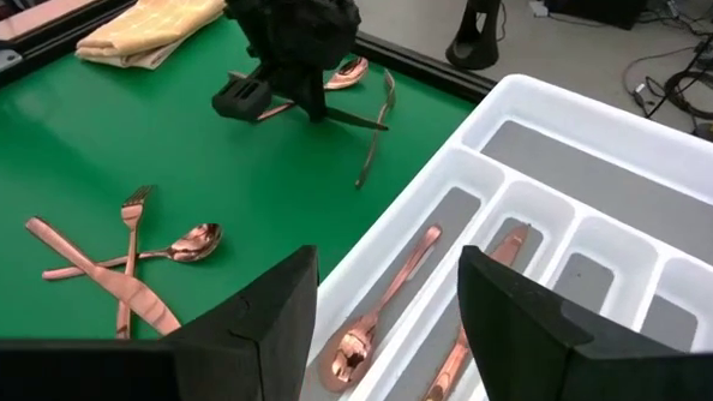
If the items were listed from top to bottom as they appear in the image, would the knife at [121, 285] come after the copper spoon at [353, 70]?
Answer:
Yes.
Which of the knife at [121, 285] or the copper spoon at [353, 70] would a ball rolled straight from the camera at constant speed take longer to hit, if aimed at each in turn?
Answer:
The copper spoon.
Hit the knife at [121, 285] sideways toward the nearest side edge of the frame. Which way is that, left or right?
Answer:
Left.
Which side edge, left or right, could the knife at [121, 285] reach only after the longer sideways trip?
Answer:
Right.
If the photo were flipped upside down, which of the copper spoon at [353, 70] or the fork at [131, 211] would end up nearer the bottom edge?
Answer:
The copper spoon.
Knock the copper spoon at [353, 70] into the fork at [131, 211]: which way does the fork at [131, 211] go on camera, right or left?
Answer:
Left.
